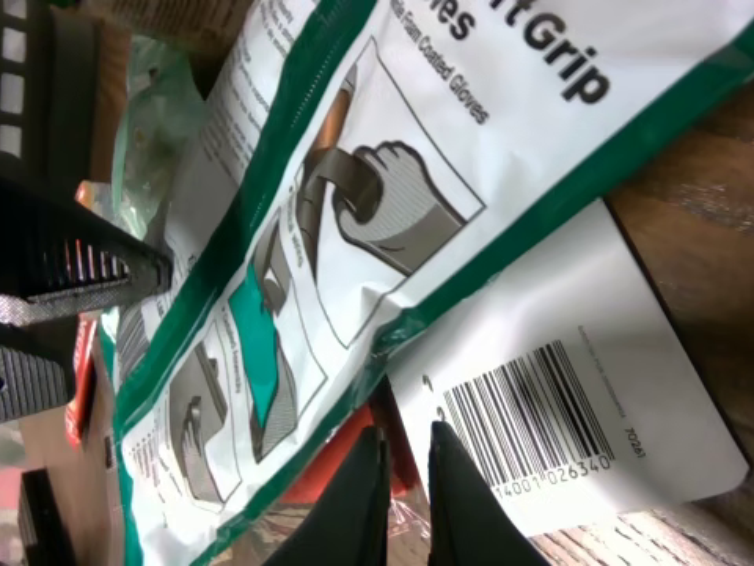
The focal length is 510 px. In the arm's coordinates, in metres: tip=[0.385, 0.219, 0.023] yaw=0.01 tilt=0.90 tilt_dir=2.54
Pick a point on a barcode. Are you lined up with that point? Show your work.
Barcode: pixel (522, 417)
Spot straight below the gripper: (498, 437)
Offset right in the image ≈ 0.006 m
Offset up in the image ≈ 0.005 m
Image right, in the arm's axes = (cos(yaw), sin(yaw)) = (cos(0.01), sin(0.01)) = (1.000, 0.010)
Image up, in the arm's axes = (-sin(yaw), cos(yaw)) = (-0.010, 1.000)
Move = offset right × image right + offset up × image up = 0.006 × (1.000, 0.010) + 0.005 × (-0.010, 1.000) = (0.006, 0.005) m
New position = tip + move = (0.385, 0.219) + (0.006, 0.005) = (0.391, 0.224) m
Distance to move = √(0.006² + 0.005²) = 0.008 m
Lined up (within 0.02 m)? 0.008 < 0.02, so yes
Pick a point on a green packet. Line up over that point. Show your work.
Green packet: pixel (467, 110)
Spot straight below the gripper: (498, 437)
Offset right in the image ≈ 0.007 m, ignoring height (the point only appears left of the landing spot because of the viewpoint)
Offset up in the image ≈ 0.069 m
Image right, in the arm's axes = (cos(yaw), sin(yaw)) = (cos(0.01), sin(0.01)) = (1.000, 0.010)
Image up, in the arm's axes = (-sin(yaw), cos(yaw)) = (-0.010, 1.000)
Move = offset right × image right + offset up × image up = 0.007 × (1.000, 0.010) + 0.069 × (-0.010, 1.000) = (0.006, 0.069) m
New position = tip + move = (0.385, 0.219) + (0.006, 0.069) = (0.391, 0.288) m
Distance to move = √(0.006² + 0.069²) = 0.069 m
Lined up already (within 0.02 m)? 0.069 ≥ 0.02, so no
